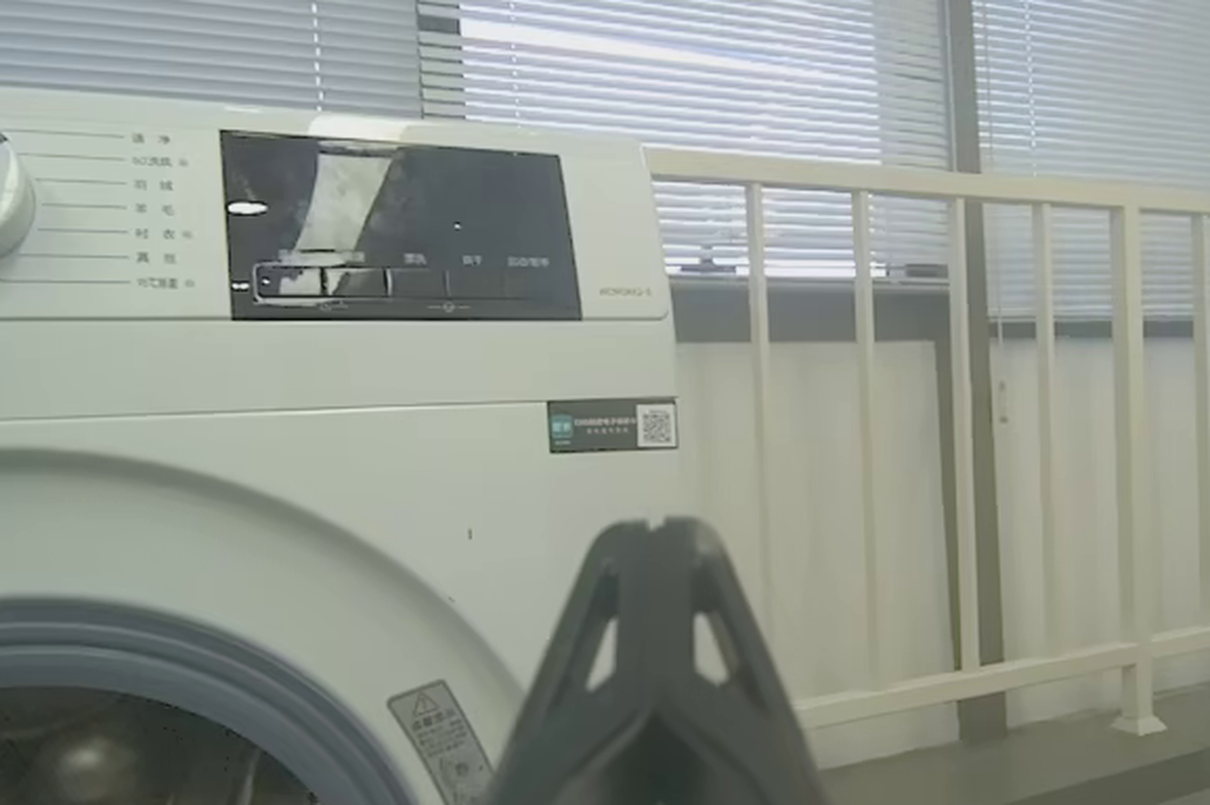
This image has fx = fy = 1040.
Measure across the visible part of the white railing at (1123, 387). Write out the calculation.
Actual size ≈ 76.3 cm
Edges: (1118, 677), (1127, 185)
Size in the image = √((1127 − 1118)² + (677 − 185)²) = 492 px
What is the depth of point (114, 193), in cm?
39.2
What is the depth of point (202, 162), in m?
0.41
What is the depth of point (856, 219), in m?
1.44
